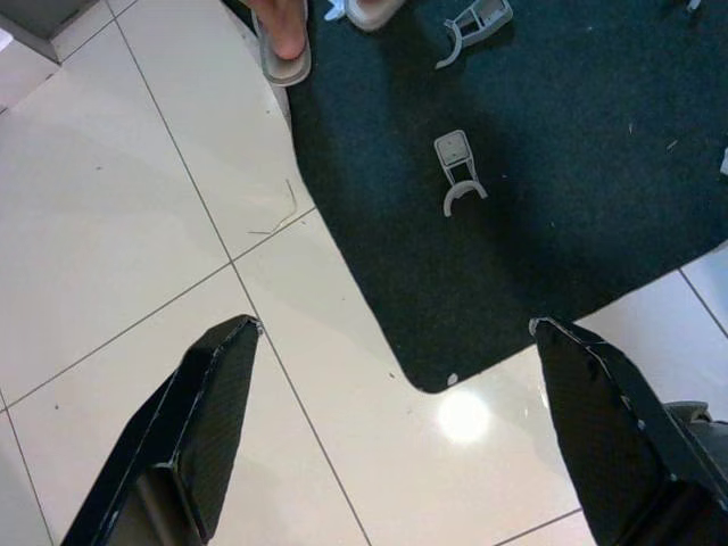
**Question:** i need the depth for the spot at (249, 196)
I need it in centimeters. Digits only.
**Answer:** 80.8

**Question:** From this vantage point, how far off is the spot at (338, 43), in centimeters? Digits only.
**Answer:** 77.1

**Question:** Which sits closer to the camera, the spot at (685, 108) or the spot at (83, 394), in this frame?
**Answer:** spot at (685, 108)

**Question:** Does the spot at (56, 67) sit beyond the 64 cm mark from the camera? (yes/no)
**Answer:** yes

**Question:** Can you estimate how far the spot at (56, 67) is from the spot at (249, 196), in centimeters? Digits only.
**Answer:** 51.2

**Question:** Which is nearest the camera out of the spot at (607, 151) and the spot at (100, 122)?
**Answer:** spot at (607, 151)

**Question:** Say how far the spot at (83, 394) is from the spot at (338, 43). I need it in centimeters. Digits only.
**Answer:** 77.7

